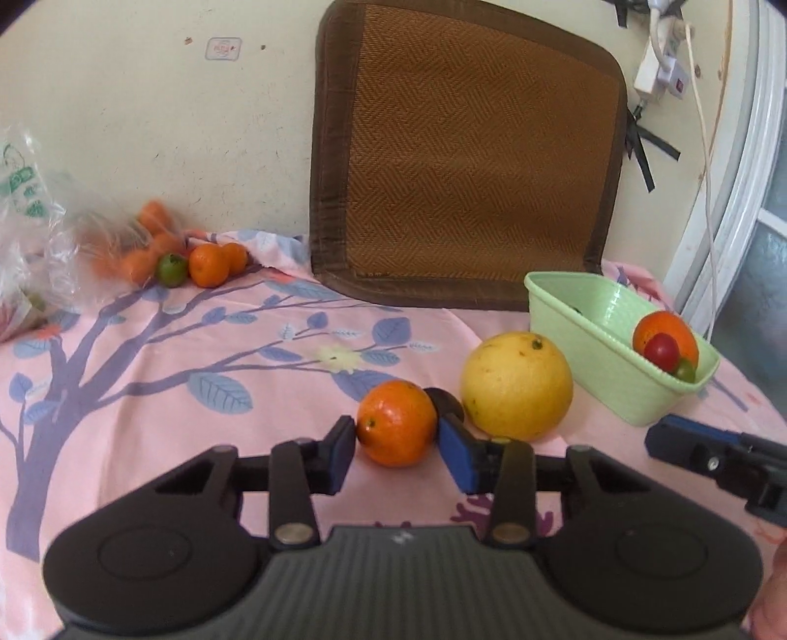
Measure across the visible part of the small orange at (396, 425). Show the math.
Real size ~ 3.8 cm
Opposite edges: (396, 379), (396, 467)
Apparent size = 467 - 379 = 88 px
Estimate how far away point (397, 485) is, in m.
0.158
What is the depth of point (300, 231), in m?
0.367
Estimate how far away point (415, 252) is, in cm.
38.7
